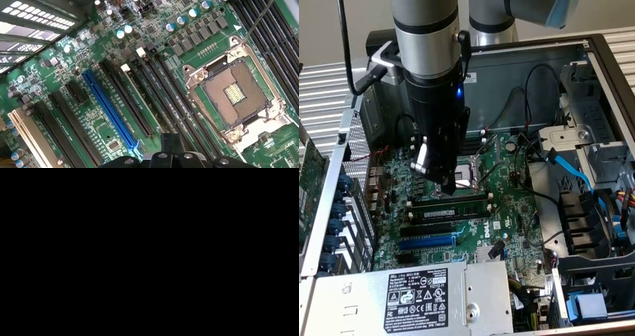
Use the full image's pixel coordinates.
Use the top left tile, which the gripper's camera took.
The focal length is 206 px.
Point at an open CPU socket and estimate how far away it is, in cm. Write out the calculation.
Location: (234, 92)
Edge pixels: (214, 60), (259, 134)
Size in pixels = √((259 - 214)² + (134 - 60)²) = 87 px
True size ≈ 8.6 cm
Distance = focal length · true size / size in pixels = 206 · 8.6 / 87 = 20.4 cm
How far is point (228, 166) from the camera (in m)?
0.090
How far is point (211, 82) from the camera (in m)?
0.209
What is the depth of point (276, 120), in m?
0.202
